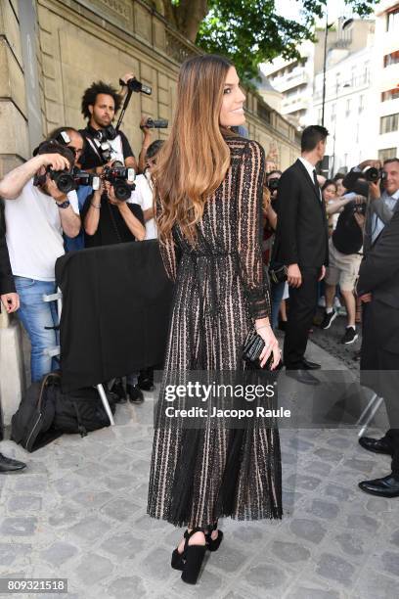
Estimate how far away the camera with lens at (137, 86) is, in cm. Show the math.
Endpoints: (119, 83), (151, 87)
True span ≈ 35.2 cm
Span in the image = √((151 − 119)² + (87 − 83)²) = 32 px
Focal length ≈ 500 px
Distance = focal length × true span / span in the image = 500 × 35.2 / 32 = 550.0 cm
